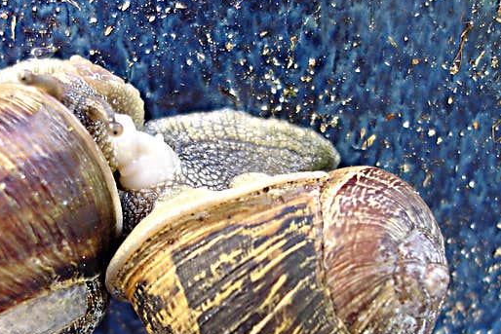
From where the picture was taken, the brown snail shell at (288, 289) is about 85 millimetres away.
